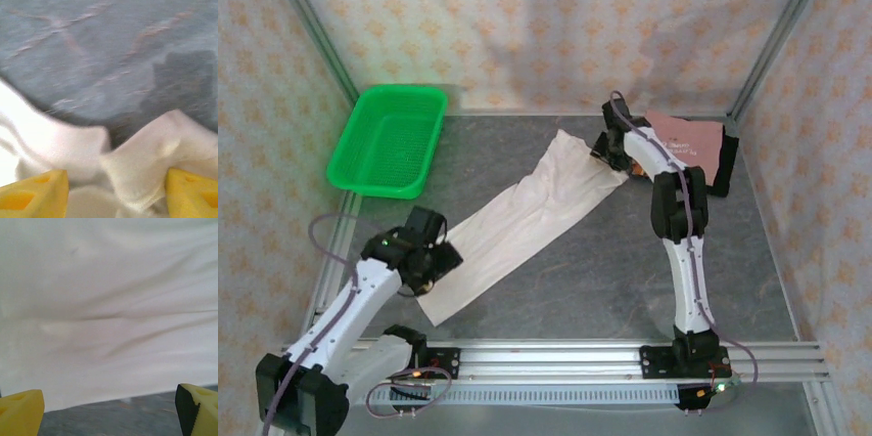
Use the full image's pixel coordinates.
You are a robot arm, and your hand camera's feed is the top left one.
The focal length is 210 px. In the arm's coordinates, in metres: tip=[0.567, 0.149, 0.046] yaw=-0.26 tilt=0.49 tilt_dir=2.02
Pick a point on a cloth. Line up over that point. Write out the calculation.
Cloth: pixel (156, 144)
Going straight down, the gripper lands at: (119, 174)
Offset right in the picture: about 0.016 m
Offset up in the picture: about 0.014 m
Picture right, in the arm's axes = (cos(yaw), sin(yaw)) = (cos(-0.26), sin(-0.26)) = (0.966, -0.257)
Picture up, in the arm's axes = (-sin(yaw), cos(yaw)) = (0.257, 0.966)
Move = offset right * picture right + offset up * picture up = 0.016 * (0.966, -0.257) + 0.014 * (0.257, 0.966) = (0.019, 0.009) m
Goal = tip + move = (0.567, 0.149) + (0.019, 0.009) = (0.586, 0.158) m
Distance to move = sqrt(0.019^2 + 0.009^2) = 0.021 m
Lined up before the move (within 0.02 m)? 0.021 >= 0.02, so no
